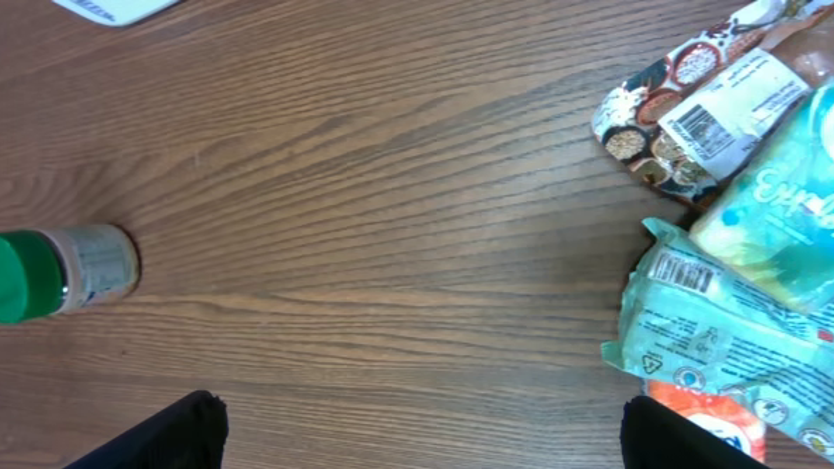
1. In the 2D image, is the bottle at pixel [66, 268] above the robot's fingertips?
yes
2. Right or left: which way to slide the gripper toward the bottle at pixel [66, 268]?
left
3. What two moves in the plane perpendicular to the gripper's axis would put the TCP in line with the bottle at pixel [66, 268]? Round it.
left: 27 cm, then down: 8 cm
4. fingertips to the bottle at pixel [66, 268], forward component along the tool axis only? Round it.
about 22 cm
